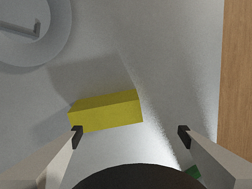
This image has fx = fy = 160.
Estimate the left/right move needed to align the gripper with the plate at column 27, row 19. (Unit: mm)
143 mm left
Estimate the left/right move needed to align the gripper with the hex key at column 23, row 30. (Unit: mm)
149 mm left
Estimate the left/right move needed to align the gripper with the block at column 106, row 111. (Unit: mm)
29 mm left
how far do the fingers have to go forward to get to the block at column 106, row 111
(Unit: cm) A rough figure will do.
10 cm
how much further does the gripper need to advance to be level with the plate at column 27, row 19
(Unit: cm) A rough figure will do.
14 cm
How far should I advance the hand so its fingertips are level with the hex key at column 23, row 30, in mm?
137 mm
